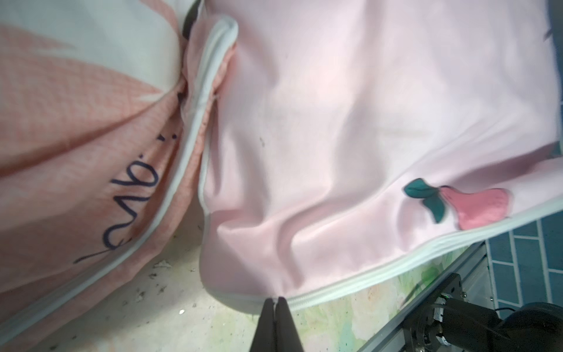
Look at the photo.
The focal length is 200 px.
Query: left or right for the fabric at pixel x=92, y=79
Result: left
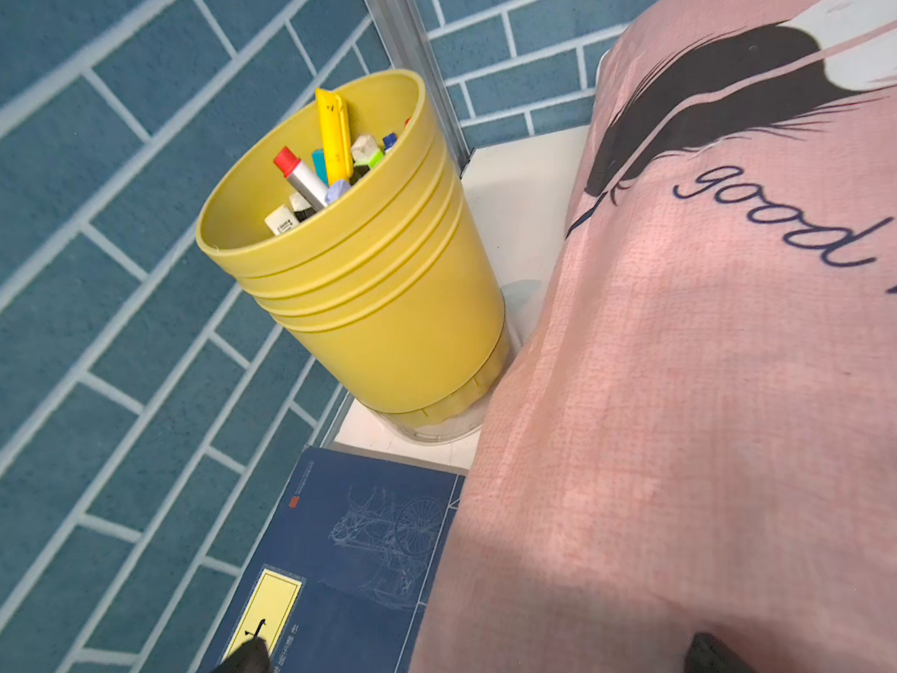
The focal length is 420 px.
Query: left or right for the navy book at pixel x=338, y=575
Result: left
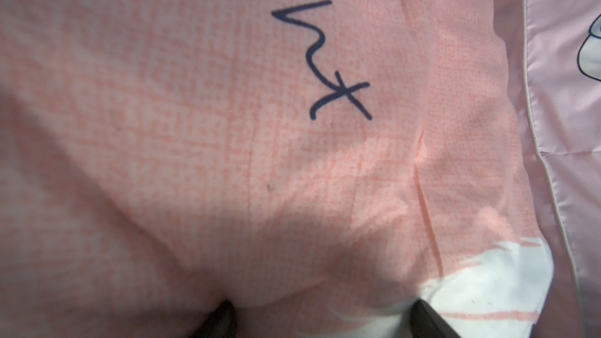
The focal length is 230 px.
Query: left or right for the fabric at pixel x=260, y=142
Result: left
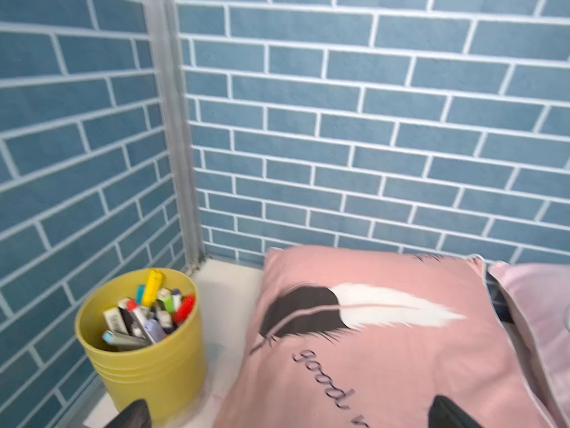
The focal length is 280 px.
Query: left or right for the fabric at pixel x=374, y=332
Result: right
